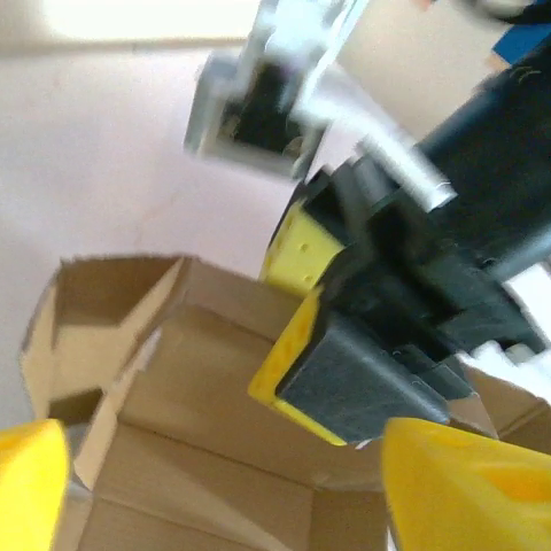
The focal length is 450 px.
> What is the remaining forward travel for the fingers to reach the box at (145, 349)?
About 4.5 inches
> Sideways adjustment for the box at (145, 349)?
1.5 inches left
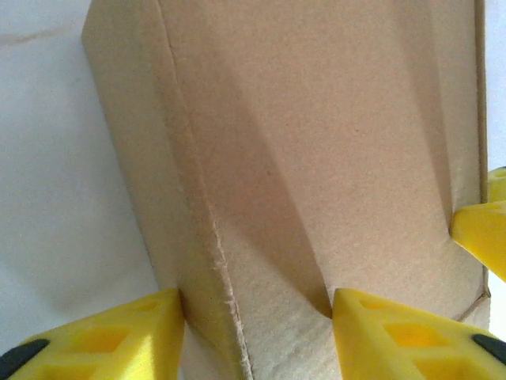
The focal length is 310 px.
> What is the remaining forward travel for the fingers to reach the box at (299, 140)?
About 0.4 inches
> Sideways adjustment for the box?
0.4 inches right
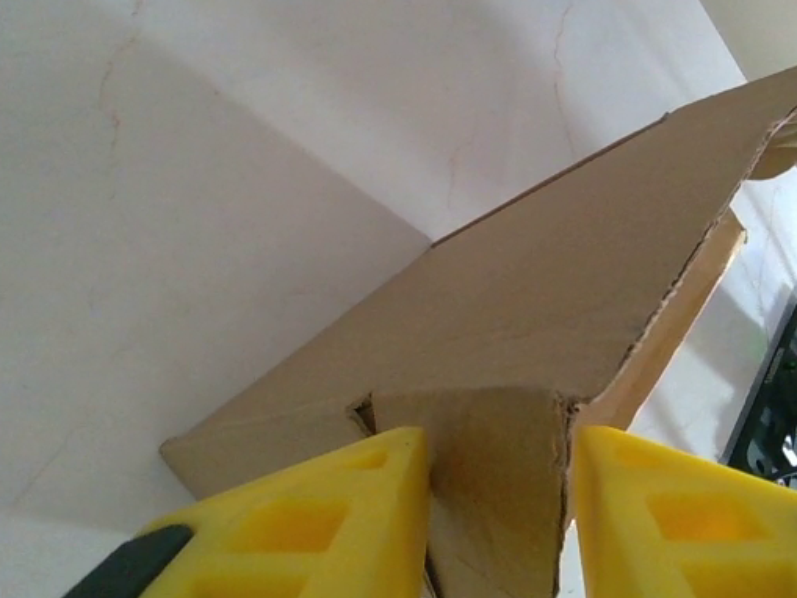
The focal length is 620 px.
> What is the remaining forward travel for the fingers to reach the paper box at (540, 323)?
About 0.6 inches
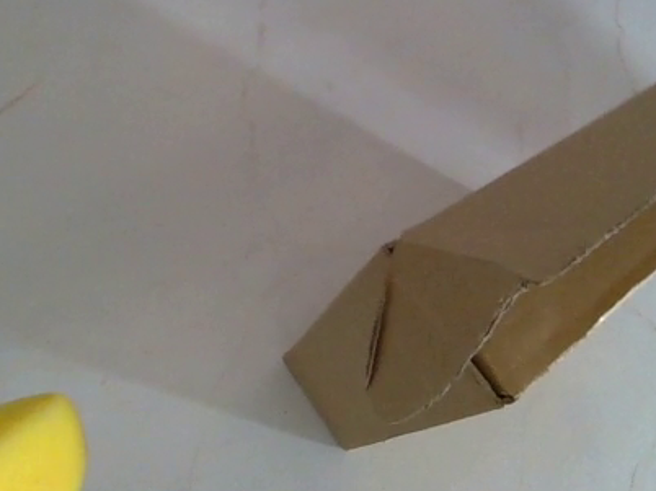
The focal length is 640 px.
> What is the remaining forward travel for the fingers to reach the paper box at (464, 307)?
About 1.8 inches
